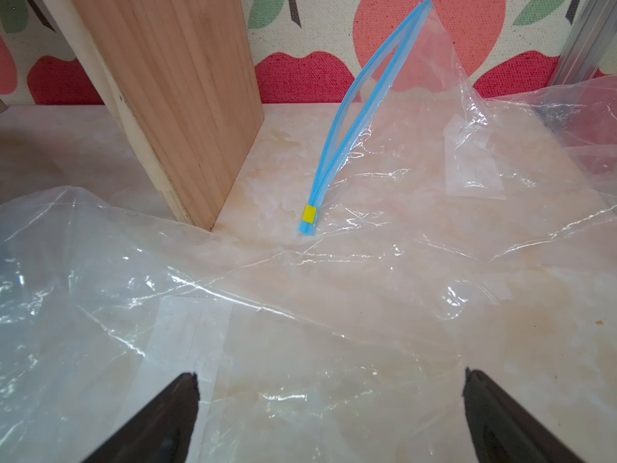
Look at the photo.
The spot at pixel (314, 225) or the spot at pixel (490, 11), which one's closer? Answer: The spot at pixel (314, 225)
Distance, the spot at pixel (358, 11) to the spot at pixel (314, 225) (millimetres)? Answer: 279 mm
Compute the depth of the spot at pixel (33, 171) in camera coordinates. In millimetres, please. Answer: 346 mm
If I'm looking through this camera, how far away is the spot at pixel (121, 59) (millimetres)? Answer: 158 mm
